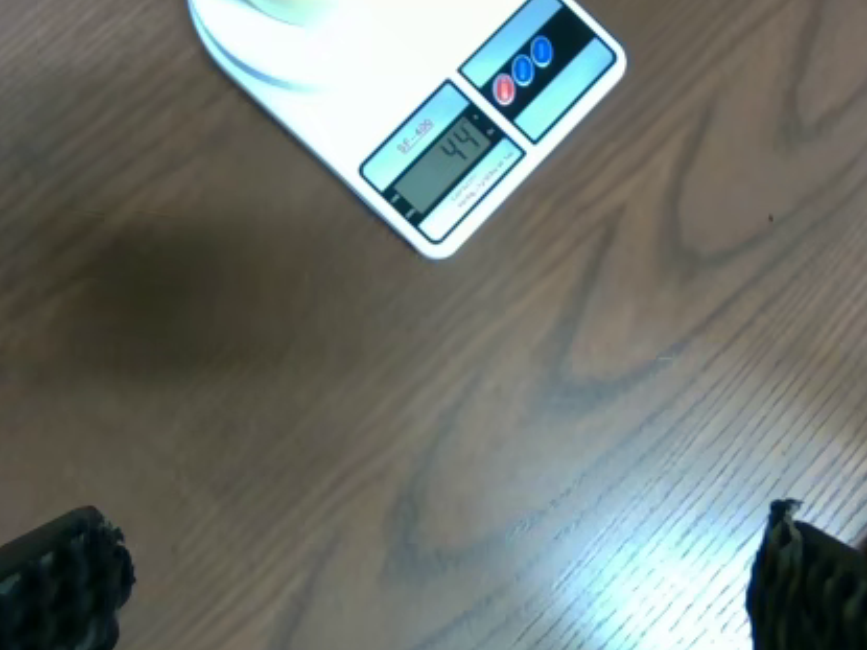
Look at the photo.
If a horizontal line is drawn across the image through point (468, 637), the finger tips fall above it.
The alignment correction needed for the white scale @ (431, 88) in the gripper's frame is 0.7 centimetres to the left and 2.5 centimetres up.
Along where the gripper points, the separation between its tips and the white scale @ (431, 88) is 28.8 centimetres.
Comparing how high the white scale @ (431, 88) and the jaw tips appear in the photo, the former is higher.
